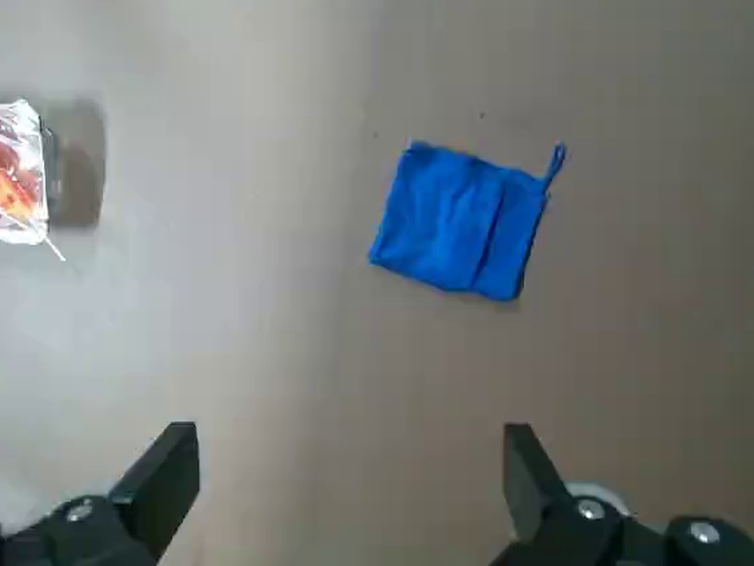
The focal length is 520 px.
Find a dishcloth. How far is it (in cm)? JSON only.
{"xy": [461, 218], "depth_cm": 58.3}
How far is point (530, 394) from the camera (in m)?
0.611
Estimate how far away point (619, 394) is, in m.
0.606
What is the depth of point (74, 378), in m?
0.630
